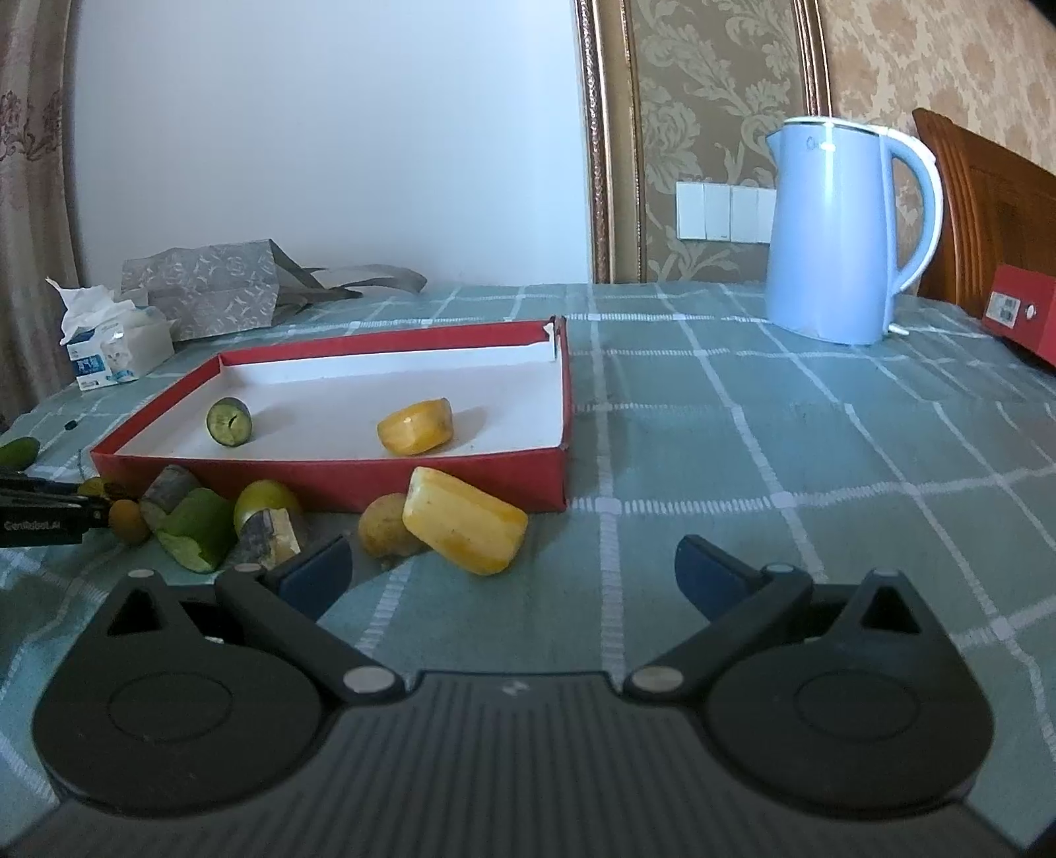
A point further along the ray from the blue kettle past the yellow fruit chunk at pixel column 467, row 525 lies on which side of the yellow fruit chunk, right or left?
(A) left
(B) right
(A) left
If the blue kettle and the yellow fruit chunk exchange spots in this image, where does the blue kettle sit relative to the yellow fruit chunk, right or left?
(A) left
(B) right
(A) left
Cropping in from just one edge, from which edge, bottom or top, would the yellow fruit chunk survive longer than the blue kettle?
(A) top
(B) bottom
(A) top
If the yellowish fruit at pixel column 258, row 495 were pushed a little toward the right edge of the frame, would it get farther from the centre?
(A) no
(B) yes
(A) no
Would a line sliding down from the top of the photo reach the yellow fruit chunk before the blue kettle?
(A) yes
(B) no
(B) no
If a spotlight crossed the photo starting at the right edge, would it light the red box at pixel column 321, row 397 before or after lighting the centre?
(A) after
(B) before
(A) after
